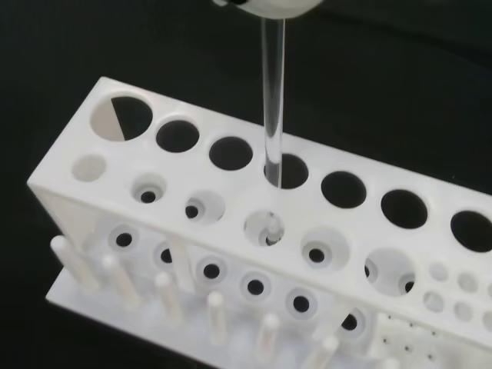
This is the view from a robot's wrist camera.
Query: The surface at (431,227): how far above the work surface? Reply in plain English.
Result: Its height is 8.7cm.
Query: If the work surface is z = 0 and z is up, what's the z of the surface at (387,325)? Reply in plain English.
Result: Its height is 1.5cm.
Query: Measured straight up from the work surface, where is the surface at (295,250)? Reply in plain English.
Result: It's 8.6cm up.
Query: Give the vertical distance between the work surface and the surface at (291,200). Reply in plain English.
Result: It's 8.6cm up.
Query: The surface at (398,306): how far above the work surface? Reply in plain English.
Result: Its height is 8.7cm.
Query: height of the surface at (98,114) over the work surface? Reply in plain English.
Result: It's 7.8cm up.
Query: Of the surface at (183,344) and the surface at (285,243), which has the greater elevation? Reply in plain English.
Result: The surface at (285,243) is higher.
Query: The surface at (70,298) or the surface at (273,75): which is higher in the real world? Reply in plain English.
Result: The surface at (273,75) is higher.
